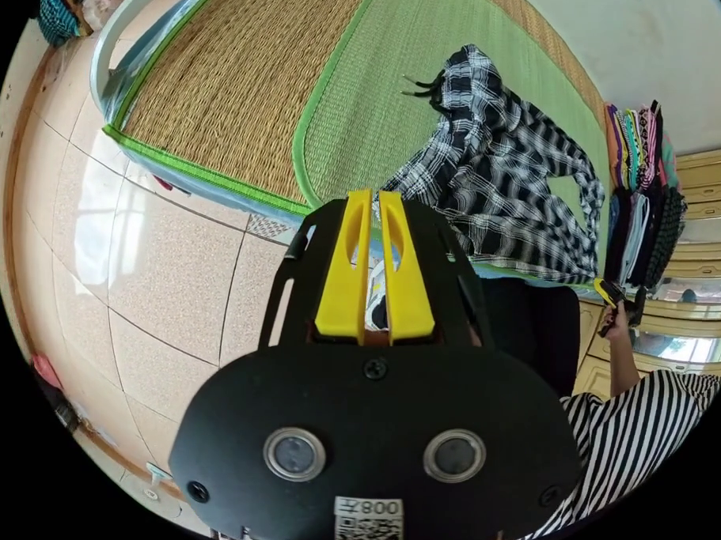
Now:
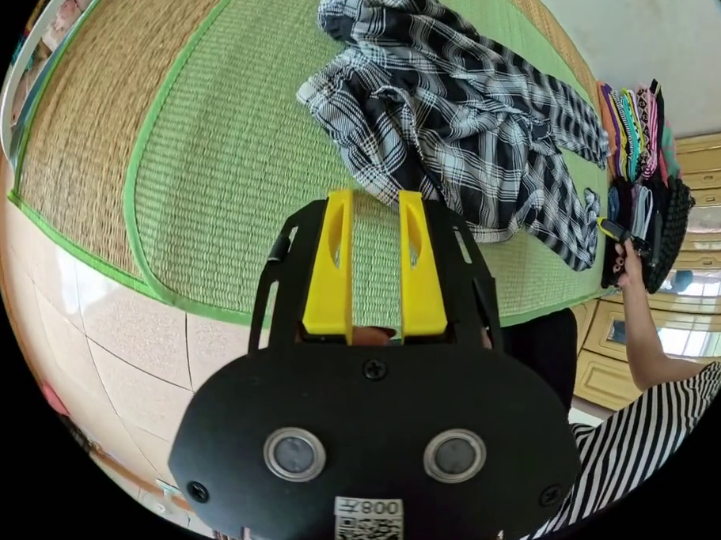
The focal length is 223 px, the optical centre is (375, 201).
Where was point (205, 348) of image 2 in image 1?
[243, 321]
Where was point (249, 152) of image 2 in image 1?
[385, 132]
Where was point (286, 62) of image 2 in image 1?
[400, 82]
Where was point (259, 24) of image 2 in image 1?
[380, 51]
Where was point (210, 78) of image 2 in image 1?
[357, 82]
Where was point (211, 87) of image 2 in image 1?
[358, 88]
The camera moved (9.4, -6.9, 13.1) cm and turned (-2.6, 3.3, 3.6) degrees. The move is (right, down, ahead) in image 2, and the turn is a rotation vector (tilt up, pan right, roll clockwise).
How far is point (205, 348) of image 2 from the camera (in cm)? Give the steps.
Same point in image 1: (243, 321)
Lens distortion: too large to triangulate
Depth by eye ≈ 57.1 cm
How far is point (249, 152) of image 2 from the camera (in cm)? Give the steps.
Same point in image 1: (385, 132)
Lens distortion: too large to triangulate
Depth by eye ≈ 16.4 cm
